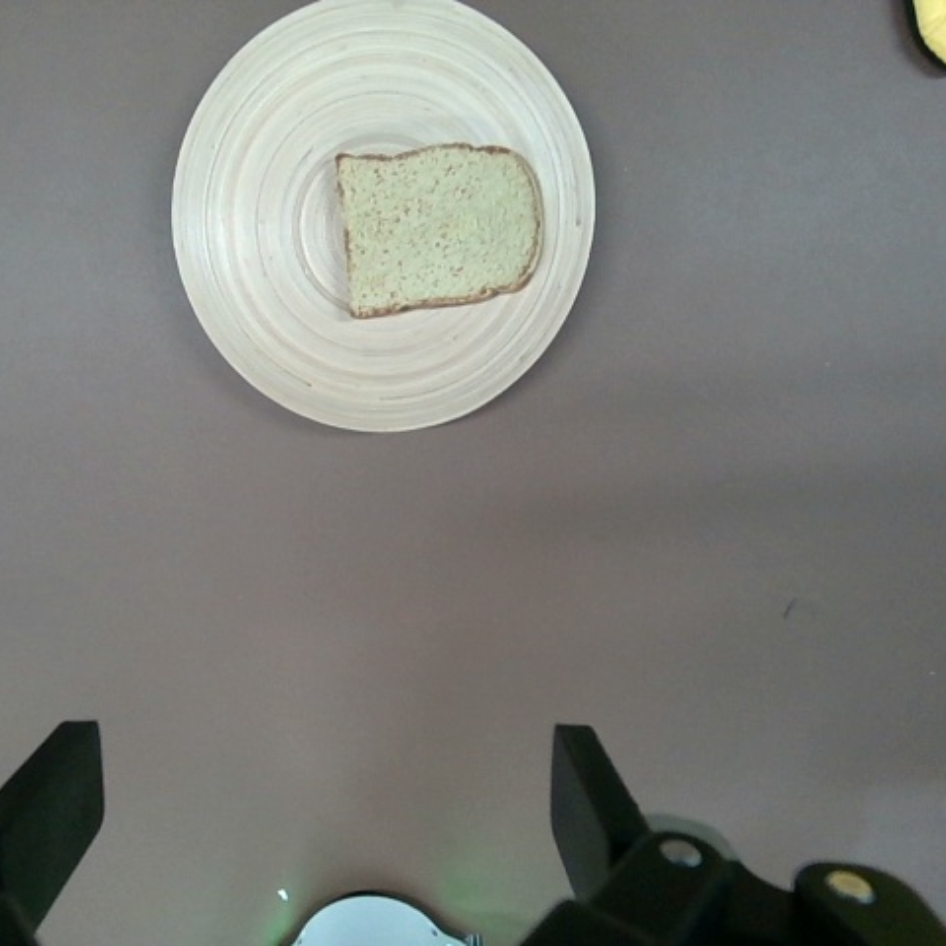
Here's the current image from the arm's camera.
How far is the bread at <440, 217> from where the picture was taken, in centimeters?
54.8cm
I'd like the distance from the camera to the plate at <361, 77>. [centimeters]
54.1cm
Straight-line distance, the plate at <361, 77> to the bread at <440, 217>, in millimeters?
113mm
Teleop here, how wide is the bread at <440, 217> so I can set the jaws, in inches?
5.5in
